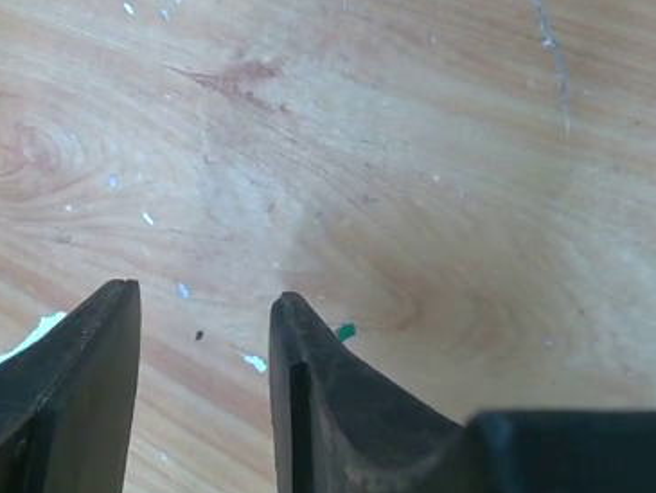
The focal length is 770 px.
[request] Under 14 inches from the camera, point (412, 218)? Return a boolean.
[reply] True
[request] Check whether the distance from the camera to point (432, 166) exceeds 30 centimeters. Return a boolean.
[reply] False
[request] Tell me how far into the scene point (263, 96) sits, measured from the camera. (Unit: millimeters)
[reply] Estimated at 186 millimeters.
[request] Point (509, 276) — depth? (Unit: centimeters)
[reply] Approximately 17.7 centimeters.
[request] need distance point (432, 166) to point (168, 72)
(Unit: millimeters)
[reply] About 70 millimeters, straight-line.
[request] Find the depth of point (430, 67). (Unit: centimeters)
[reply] Somewhere near 17.4 centimeters.
